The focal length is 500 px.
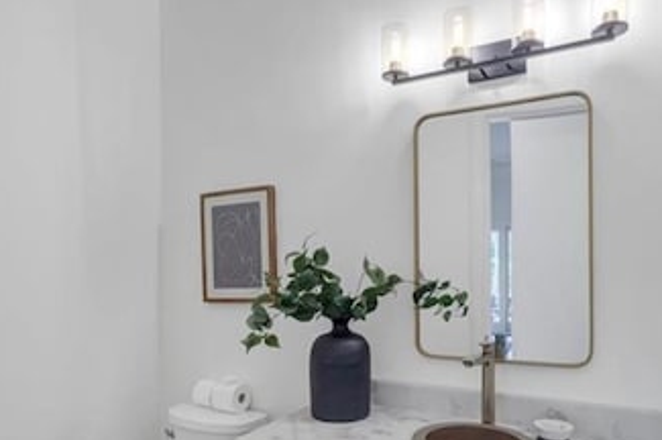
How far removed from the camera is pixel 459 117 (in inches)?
64.5

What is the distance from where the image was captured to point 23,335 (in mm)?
1887

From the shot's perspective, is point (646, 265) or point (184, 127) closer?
point (646, 265)

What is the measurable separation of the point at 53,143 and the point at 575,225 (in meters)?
1.92

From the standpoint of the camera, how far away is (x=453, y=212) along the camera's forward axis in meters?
1.63

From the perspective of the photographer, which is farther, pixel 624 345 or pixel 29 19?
pixel 29 19

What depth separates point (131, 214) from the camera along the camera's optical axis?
2.30m

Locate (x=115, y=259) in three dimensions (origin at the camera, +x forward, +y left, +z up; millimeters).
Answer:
(2217, 922, -187)

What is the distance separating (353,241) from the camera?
1843 millimetres

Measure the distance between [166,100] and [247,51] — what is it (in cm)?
51

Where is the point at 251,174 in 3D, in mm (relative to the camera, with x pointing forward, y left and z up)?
(2126, 319, 176)

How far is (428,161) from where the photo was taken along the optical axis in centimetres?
168

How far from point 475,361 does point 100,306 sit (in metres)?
1.58

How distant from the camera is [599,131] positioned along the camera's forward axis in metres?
1.41

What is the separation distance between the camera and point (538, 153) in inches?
59.5

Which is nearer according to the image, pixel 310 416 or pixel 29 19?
pixel 310 416

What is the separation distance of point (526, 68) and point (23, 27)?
1803mm

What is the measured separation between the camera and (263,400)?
200 centimetres

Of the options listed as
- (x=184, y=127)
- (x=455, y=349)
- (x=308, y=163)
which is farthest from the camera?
(x=184, y=127)

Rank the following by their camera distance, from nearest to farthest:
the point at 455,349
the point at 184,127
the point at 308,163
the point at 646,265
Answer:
the point at 646,265
the point at 455,349
the point at 308,163
the point at 184,127

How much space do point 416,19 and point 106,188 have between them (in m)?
1.43

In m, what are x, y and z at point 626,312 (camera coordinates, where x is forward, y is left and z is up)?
(1.33, -0.84, -0.27)

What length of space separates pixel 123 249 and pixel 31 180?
450 mm
